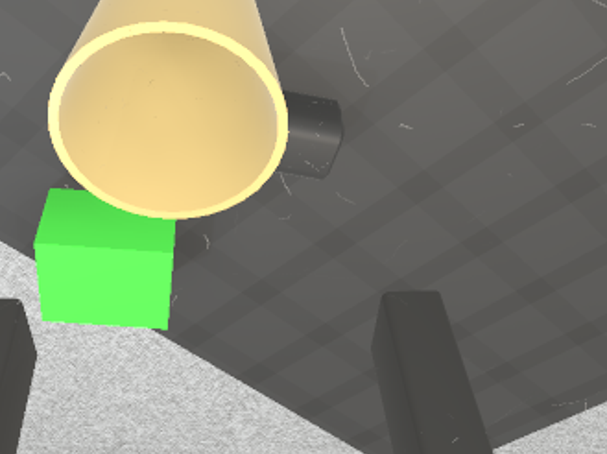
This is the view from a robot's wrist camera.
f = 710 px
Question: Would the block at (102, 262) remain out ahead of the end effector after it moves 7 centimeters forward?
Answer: yes

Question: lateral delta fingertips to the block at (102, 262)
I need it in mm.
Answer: left by 50 millimeters

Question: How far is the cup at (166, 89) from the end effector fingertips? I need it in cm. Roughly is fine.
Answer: 14 centimeters

